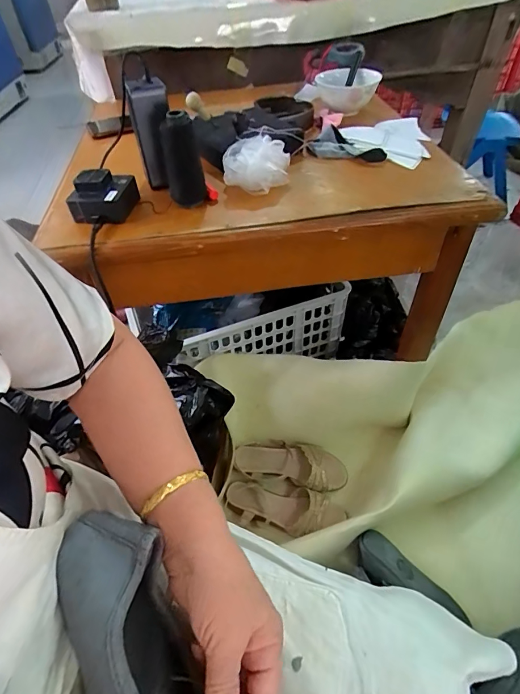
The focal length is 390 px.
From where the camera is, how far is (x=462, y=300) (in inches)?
46.06

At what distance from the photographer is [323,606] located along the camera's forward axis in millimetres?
337

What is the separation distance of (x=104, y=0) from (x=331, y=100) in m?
0.586

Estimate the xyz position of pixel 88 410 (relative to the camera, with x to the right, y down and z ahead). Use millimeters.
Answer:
(-146, 54, 335)

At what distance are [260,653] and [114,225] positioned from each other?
0.483 metres

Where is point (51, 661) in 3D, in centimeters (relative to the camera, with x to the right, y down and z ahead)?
(-14.0, 21.1, 26.4)

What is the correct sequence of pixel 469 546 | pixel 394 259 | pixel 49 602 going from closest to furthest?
1. pixel 49 602
2. pixel 394 259
3. pixel 469 546

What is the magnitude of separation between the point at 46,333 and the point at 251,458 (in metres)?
0.644

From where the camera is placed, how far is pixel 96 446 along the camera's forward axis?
0.336 metres

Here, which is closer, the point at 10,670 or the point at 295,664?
the point at 10,670

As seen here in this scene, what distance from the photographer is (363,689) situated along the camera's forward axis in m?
0.300

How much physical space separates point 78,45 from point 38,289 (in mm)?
913

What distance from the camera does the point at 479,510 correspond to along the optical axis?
795 millimetres

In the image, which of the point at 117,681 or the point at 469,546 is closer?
the point at 117,681

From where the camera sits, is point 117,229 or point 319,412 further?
point 319,412

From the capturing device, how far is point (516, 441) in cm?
90.7

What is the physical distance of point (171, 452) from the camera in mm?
316

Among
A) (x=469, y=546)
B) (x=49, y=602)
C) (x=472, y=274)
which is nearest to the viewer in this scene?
(x=49, y=602)

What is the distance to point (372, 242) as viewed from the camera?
0.541m

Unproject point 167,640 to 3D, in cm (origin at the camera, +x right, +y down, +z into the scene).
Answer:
(-7.5, 24.0, 32.1)

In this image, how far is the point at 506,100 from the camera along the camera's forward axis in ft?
5.465

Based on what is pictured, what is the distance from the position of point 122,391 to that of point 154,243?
0.254m

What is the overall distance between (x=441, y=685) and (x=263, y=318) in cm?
63.2
